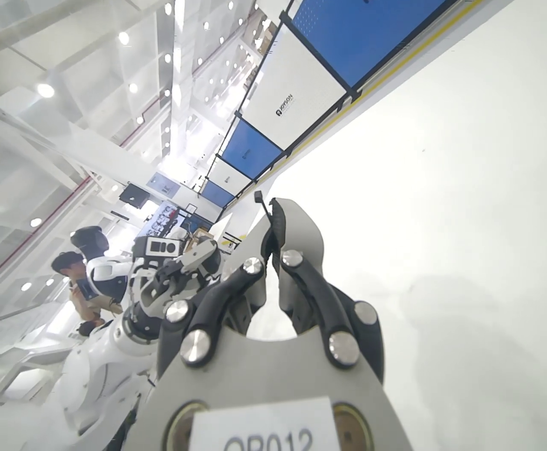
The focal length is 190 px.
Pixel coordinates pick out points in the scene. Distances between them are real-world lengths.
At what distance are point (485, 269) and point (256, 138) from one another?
9.000 feet

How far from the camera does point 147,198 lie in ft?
10.206

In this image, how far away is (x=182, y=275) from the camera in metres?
0.231

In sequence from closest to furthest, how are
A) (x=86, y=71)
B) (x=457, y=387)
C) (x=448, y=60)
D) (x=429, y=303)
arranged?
(x=457, y=387) < (x=429, y=303) < (x=448, y=60) < (x=86, y=71)

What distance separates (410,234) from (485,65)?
0.240m

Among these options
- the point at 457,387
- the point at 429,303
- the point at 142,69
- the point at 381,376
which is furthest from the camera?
the point at 142,69

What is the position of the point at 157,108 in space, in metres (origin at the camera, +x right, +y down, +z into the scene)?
(-3.050, -2.536, 4.626)

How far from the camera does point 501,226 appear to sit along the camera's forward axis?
0.480 feet

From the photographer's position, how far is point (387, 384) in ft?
0.491

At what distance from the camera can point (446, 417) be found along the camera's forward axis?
0.382 ft

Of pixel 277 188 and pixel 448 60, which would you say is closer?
pixel 448 60

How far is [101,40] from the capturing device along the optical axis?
288.8 centimetres

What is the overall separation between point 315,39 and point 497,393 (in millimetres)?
2285

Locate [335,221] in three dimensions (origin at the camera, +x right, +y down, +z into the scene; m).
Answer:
(0.089, 0.016, 0.324)

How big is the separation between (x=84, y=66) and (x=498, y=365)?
5090mm

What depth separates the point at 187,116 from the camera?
5.185 metres

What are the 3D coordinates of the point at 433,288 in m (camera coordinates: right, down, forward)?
(0.127, 0.064, 0.160)

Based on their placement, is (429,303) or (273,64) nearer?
(429,303)

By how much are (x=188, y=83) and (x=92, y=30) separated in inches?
80.90

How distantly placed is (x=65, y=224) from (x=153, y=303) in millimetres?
5878

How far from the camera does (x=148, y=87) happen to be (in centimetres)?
421.9

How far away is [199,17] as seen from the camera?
159.82 inches
